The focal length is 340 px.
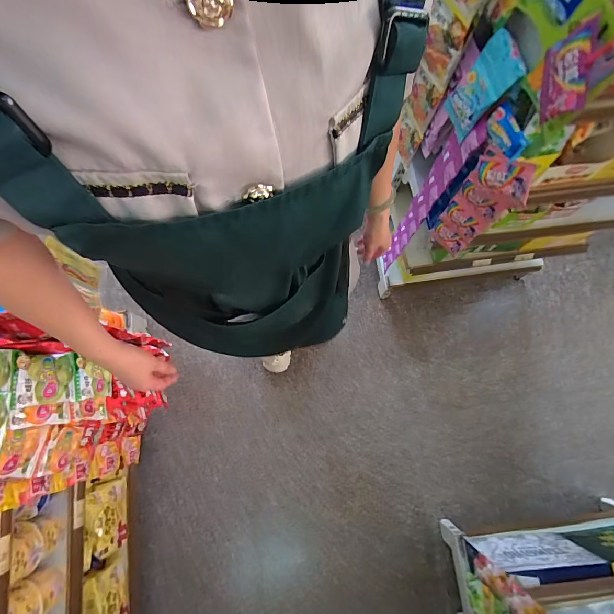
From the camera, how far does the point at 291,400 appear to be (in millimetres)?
1355

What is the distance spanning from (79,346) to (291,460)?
104.2cm

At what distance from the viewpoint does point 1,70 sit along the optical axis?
13.8 centimetres

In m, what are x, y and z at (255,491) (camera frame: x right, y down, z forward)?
(-0.189, 0.677, 1.266)

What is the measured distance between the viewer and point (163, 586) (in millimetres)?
1209

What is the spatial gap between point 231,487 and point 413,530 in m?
0.678

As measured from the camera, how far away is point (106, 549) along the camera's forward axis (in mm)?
986

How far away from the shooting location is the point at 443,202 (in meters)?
0.801

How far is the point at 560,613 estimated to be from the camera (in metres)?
0.719

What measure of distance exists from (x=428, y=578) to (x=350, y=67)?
149.0 cm

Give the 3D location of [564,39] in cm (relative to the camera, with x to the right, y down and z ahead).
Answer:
(32.1, -33.4, 43.0)

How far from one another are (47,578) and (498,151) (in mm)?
1251

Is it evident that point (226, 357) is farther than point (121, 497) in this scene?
Yes

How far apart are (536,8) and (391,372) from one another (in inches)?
45.55

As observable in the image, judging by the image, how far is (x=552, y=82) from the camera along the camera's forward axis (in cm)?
44.9

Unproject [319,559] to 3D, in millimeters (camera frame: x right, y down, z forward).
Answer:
(44, 902, 1232)

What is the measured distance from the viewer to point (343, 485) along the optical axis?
129.6 cm

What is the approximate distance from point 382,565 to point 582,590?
0.605 m

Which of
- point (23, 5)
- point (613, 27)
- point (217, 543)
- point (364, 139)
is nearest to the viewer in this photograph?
point (23, 5)

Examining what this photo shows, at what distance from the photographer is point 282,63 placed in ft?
0.592

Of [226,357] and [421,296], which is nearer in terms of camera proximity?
[226,357]

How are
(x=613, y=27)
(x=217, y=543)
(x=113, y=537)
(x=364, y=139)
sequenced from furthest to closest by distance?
(x=217, y=543) → (x=113, y=537) → (x=613, y=27) → (x=364, y=139)
